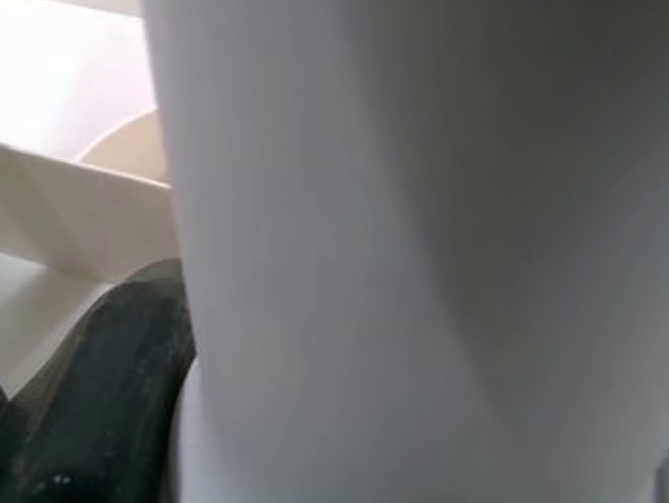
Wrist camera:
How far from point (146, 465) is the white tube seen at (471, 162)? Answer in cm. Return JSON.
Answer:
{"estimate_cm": 3.6}
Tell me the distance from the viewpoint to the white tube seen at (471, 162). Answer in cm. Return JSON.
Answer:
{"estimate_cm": 5.1}
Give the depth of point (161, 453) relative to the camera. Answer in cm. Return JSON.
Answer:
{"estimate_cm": 6.2}
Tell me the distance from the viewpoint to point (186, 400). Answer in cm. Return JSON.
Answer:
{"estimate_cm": 6.4}
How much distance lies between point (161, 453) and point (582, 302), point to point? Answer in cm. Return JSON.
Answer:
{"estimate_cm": 3.8}
